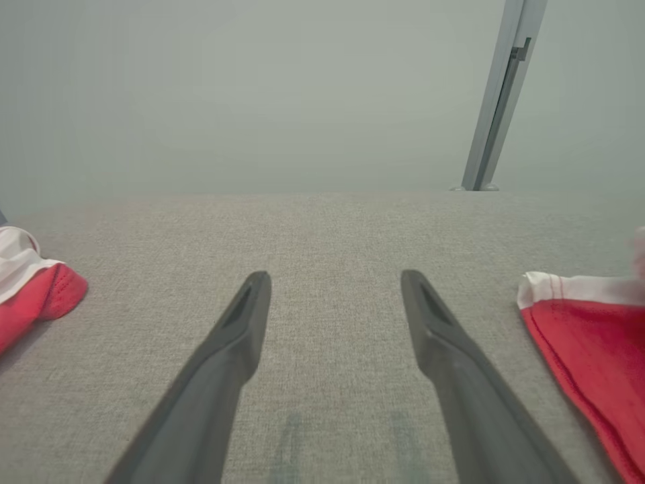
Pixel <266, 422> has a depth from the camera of 14.8 centimetres.
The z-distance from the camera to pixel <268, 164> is 64.2 centimetres.
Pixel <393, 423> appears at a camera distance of 14.3 centimetres.
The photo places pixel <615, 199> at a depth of 33.9 centimetres.
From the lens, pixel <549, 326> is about 17.1 centimetres away.
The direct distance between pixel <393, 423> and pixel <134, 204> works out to 34.1 centimetres.
